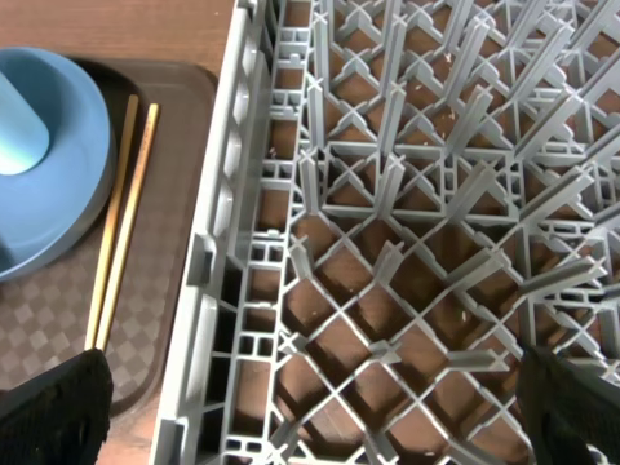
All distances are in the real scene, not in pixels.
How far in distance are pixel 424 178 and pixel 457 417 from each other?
0.558 ft

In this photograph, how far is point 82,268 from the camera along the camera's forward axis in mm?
328

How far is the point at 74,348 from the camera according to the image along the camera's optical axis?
309 millimetres

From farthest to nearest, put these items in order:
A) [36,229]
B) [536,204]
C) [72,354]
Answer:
[36,229] > [72,354] > [536,204]

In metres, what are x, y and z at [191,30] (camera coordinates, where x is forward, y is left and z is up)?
(0.394, 0.112, 0.192)

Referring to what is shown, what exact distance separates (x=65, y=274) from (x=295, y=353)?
7.64 inches

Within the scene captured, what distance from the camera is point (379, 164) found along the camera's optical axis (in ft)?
1.078

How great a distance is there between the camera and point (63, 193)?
0.343m

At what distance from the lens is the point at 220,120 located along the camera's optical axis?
0.251m

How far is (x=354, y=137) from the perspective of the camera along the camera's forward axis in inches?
13.48

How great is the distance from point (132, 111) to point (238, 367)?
0.239 meters

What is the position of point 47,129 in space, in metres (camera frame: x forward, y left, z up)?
(0.353, 0.225, 0.088)

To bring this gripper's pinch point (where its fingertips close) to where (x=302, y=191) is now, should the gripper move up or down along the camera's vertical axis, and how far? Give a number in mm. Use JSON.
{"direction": "up", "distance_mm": 63}

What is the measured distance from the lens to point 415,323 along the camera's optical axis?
0.944 ft

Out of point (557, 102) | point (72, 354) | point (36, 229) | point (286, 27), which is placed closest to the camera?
point (557, 102)

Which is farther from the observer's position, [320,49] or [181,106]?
[181,106]

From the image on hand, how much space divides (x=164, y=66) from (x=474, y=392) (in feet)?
1.208

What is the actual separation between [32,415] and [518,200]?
326mm

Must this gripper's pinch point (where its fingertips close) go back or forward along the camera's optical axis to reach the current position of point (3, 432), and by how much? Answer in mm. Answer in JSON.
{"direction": "back", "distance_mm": 32}

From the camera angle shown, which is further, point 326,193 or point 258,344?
point 326,193

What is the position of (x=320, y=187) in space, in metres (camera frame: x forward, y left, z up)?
(0.326, -0.009, 0.035)

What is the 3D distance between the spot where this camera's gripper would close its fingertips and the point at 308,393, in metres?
0.212

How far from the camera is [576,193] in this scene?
24.7 centimetres

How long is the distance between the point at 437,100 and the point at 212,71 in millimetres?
201

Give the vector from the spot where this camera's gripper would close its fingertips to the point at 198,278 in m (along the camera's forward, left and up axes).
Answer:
(0.136, 0.060, 0.009)

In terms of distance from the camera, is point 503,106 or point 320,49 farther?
point 503,106

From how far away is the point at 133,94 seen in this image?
370mm
